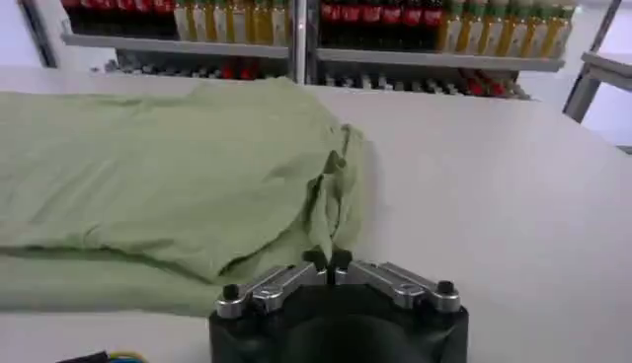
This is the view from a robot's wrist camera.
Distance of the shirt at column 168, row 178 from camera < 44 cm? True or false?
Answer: True
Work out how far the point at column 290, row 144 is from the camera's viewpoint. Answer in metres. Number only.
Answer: 0.373
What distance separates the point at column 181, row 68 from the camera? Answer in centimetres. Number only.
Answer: 148.1
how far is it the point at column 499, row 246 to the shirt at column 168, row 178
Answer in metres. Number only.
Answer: 0.295
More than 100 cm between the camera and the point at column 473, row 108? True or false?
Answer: False
